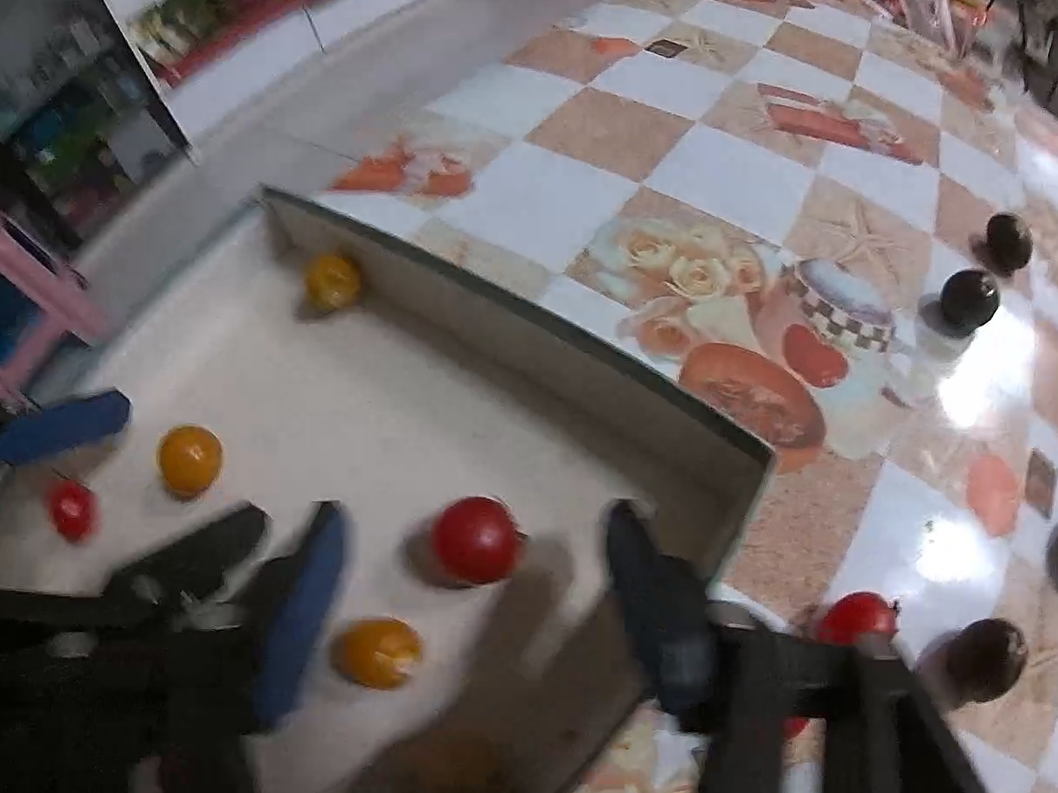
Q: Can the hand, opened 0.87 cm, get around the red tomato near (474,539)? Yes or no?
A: No.
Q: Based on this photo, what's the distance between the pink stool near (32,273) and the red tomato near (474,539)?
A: The distance is about 129.7 cm.
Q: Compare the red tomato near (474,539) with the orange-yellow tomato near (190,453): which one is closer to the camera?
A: The red tomato is nearer.
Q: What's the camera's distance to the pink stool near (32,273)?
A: 88.9 cm or so.
